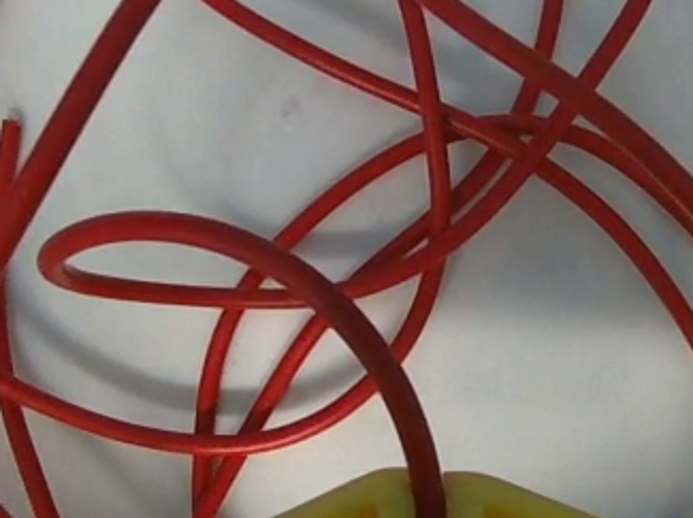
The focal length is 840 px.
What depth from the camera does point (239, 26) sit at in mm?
133

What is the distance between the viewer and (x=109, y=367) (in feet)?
0.469

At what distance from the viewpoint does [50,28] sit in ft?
0.474

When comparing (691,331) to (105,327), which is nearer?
(691,331)

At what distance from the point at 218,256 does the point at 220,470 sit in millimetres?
34

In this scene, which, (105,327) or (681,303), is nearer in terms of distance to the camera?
(681,303)

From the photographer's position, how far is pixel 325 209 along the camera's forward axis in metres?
0.133

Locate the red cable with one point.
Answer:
[440,111]

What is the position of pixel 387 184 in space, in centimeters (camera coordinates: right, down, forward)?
(0.7, -1.2, 13.4)

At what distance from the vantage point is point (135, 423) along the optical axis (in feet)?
0.467

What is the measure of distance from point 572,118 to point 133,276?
7.6 cm

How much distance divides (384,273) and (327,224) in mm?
13

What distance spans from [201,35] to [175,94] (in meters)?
0.011

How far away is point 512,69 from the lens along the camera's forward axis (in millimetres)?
124

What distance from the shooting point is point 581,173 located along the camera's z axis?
12.8 cm

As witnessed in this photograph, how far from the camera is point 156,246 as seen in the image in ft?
0.463

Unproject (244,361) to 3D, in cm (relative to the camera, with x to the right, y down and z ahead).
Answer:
(-1.6, 1.6, 13.9)
